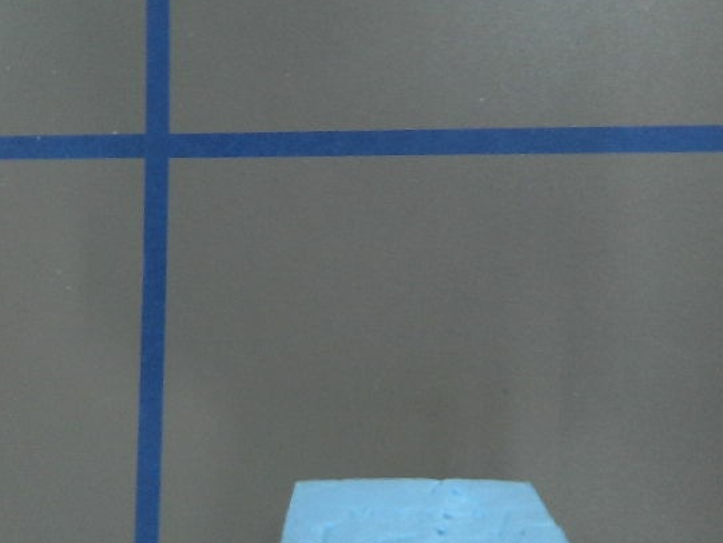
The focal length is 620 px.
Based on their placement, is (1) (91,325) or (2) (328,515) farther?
(1) (91,325)

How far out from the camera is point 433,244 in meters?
0.238

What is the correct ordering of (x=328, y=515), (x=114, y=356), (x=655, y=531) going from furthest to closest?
1. (x=114, y=356)
2. (x=655, y=531)
3. (x=328, y=515)

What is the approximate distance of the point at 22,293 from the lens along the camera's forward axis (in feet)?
0.835

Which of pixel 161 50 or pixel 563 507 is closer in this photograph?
pixel 563 507

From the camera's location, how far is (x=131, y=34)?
10.04 inches

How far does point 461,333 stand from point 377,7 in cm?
13.2

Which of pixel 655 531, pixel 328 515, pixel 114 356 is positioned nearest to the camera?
pixel 328 515

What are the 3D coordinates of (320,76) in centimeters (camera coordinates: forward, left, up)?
(24.6, 1.6, 7.7)

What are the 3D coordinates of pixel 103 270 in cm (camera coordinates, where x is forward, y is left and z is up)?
(25.1, 10.5, 0.0)

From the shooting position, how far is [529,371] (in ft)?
0.760

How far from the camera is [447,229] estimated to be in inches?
9.36

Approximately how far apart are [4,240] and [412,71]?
18.1 cm

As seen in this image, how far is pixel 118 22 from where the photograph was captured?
0.256 metres

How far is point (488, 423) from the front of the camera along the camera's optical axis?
0.232m

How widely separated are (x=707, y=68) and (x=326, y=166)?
0.485 ft

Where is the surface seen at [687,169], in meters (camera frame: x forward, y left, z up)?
(0.230, -0.122, 0.038)

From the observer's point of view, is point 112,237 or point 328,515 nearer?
point 328,515

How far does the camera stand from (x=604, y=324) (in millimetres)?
230

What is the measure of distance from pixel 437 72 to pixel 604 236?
0.089 meters

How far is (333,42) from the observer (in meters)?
0.246

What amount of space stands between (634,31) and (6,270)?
268 mm

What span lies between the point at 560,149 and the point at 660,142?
0.037 meters
